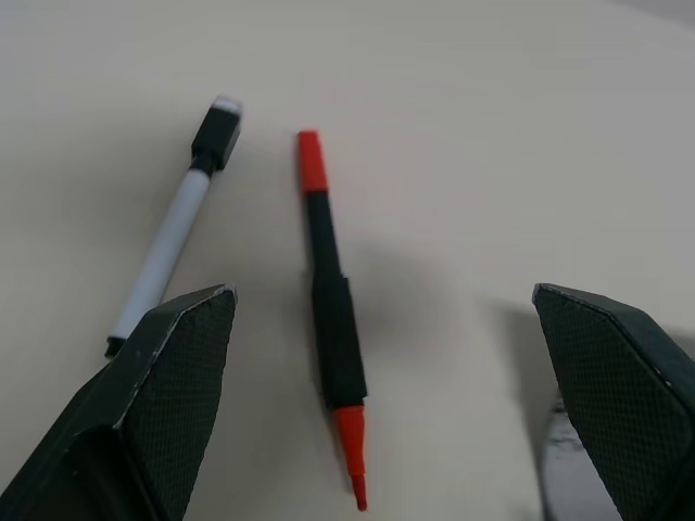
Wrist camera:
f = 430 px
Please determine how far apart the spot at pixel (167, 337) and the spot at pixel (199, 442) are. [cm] Approximately 2.3 cm
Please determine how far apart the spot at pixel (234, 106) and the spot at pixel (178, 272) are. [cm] Approximately 8.2 cm
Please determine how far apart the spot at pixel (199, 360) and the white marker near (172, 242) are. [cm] Approximately 8.2 cm
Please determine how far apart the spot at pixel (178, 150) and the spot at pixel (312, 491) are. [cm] Approximately 13.7 cm
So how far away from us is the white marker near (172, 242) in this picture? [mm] Approximately 150 mm
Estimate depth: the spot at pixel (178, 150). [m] Approximately 0.175 m
